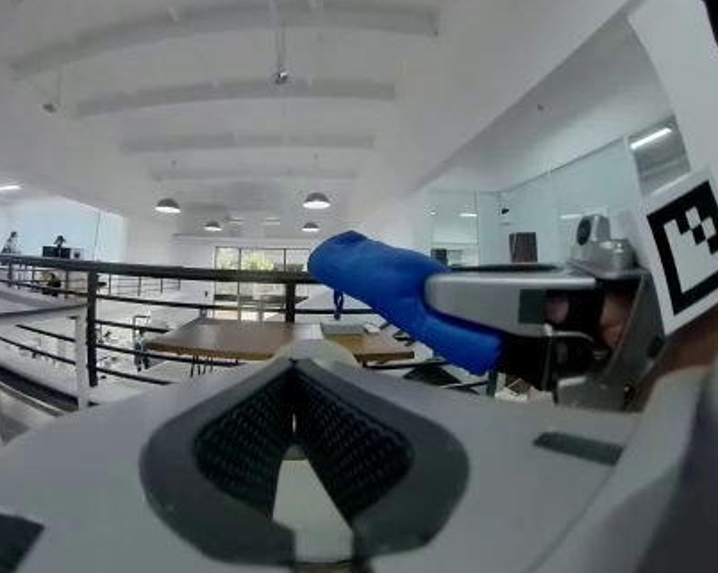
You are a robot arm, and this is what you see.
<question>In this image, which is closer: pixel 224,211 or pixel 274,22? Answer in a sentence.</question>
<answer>Pixel 274,22 is closer.</answer>
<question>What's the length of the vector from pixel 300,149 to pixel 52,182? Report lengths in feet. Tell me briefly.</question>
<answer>Around 14.2 feet, point to point.</answer>
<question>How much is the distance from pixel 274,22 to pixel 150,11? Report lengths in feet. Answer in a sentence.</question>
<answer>My estimate is 4.4 feet.</answer>
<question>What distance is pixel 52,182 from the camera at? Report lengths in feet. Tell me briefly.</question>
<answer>7.1 feet from the camera.</answer>
